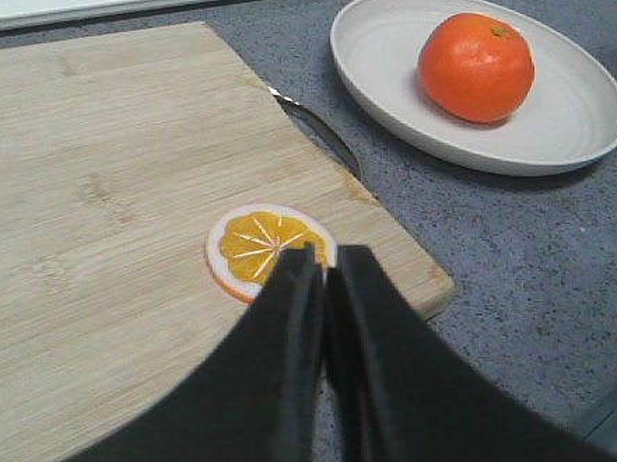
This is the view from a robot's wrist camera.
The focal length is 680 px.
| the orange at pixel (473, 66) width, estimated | 0.069 m. |
